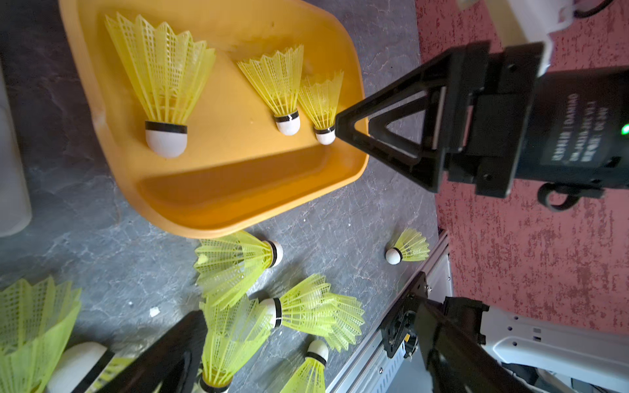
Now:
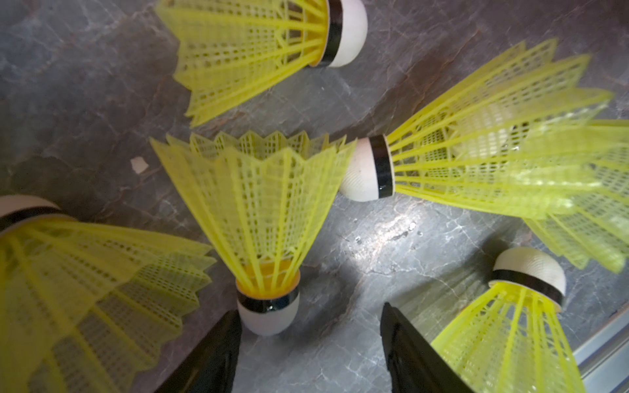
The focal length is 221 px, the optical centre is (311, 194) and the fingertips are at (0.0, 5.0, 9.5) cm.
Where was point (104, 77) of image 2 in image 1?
[149, 261]
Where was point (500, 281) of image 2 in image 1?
[308, 357]
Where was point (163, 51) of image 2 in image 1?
[187, 249]
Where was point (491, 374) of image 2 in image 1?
out of view
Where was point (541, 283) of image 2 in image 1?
[320, 357]
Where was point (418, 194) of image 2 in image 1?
[289, 325]
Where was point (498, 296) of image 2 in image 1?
[307, 364]
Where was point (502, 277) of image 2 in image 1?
[309, 355]
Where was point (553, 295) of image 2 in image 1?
[323, 362]
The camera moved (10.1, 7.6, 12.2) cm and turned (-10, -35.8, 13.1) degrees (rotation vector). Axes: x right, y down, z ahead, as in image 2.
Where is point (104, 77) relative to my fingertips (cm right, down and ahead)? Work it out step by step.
Match in image 1: (149, 261)
Lens distortion: small
Corrected for the turn = (149, 261) rotated by (10, 35.8, -13.1) degrees = (322, 225)
Shift in x = 322 − 104 = 218 px
Pixels from centre = 322 − 311 = 11 px
Depth = (focal length × move right − pixels from centre × move ahead) ÷ shift = (221 × 10.1 − 11 × 12.2) ÷ 218 = (2232.1 − 134.2) ÷ 218 = 2097.9 ÷ 218 = 9.6 cm
Right of the camera ≈ -9.0 cm
Down from the camera ≈ -4.8 cm
Offset = (right, down, depth) − fingertips = (-9.0, -4.8, 9.6) − (0.0, 5.0, 9.5) = (-9.0, -9.8, 0.1) cm
Between the fingers? no
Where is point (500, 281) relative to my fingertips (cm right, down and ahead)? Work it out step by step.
Match in image 1: (308, 357)
Lens distortion: small, but non-square pixels can throw off triangulation
Estimated depth ≈ 11.1 cm
Right of the camera ≈ 9.5 cm
Down from the camera ≈ 4.1 cm
Offset = (right, down, depth) − fingertips = (9.5, 4.1, 11.1) − (0.0, 5.0, 9.5) = (9.5, -0.9, 1.6) cm
Between the fingers? no
